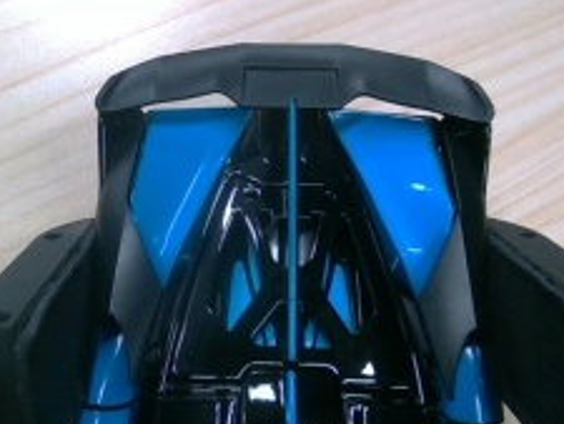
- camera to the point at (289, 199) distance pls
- about 8.0 cm
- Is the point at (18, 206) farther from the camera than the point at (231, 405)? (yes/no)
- yes
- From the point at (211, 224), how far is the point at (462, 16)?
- about 13.0 cm
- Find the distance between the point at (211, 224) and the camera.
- about 7.9 cm
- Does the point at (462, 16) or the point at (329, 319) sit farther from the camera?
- the point at (462, 16)
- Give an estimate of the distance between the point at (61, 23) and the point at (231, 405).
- about 12.0 cm
